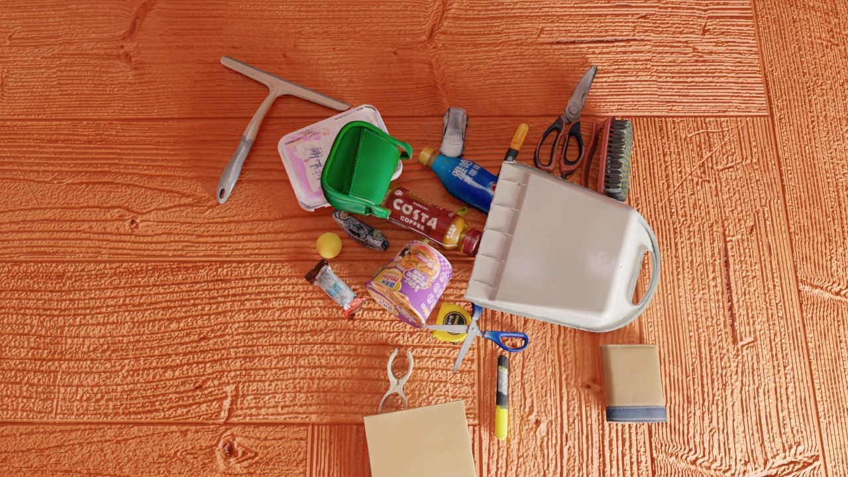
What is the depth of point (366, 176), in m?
0.883
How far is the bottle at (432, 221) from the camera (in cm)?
94.1
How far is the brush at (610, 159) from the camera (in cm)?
98.0
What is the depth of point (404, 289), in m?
0.864
